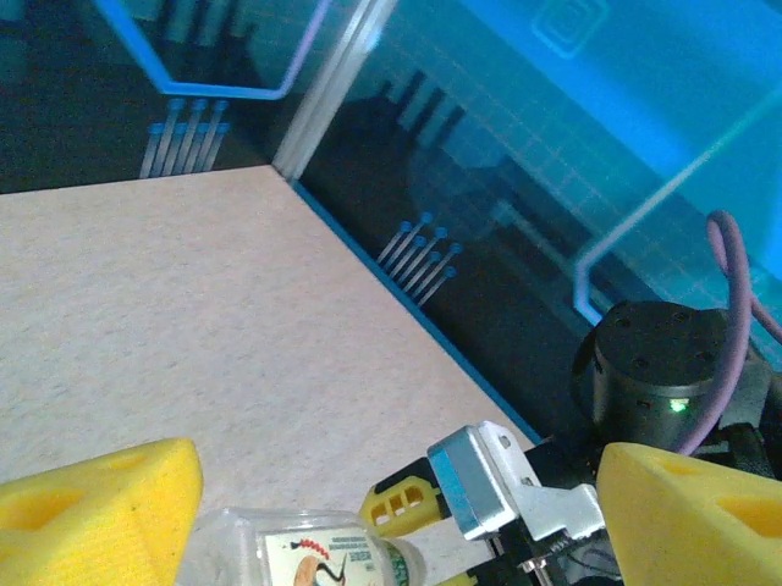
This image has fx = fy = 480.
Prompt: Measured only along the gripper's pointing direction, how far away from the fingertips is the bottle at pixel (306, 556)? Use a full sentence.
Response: Depth-wise, along the approach, the bottle at pixel (306, 556) lies in front of the fingers by 2.3in.

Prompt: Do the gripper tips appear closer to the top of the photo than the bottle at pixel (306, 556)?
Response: Yes.

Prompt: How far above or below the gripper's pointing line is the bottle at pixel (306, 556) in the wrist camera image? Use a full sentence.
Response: The up/down offset of the bottle at pixel (306, 556) from the tool axis, in the gripper frame, is 4.5in down.

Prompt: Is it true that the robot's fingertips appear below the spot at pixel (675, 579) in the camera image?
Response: No.

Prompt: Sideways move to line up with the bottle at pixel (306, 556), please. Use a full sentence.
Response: The TCP must translate sideways to align with the bottle at pixel (306, 556), by 1.5in to the left.

